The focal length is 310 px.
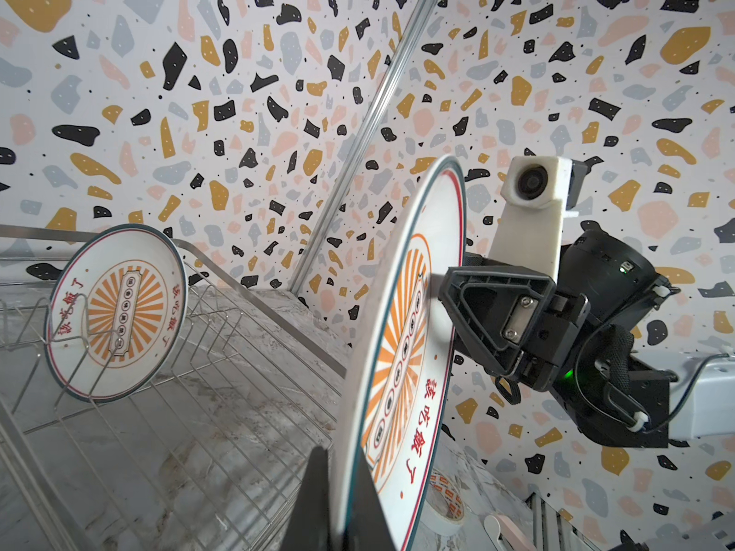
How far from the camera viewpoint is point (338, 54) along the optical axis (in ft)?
2.224

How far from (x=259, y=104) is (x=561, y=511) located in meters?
0.970

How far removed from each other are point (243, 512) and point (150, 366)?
0.555 ft

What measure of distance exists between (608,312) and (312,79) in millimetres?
643

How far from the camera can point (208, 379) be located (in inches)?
16.50

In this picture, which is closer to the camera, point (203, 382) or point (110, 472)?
point (110, 472)

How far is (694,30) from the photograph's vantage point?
0.657 m

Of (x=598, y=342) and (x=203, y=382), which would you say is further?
(x=203, y=382)

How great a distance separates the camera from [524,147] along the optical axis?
740mm

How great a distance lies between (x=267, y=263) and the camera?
0.805 meters

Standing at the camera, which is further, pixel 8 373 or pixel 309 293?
pixel 309 293

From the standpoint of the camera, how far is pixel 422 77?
0.820 meters

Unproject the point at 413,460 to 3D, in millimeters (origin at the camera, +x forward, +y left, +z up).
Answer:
(184, -27, -104)

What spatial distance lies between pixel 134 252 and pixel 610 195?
2.720 ft

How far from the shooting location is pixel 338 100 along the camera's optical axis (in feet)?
2.424

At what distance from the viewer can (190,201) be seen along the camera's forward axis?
557 millimetres

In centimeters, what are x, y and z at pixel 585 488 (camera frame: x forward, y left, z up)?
(64.6, -42.9, -39.6)
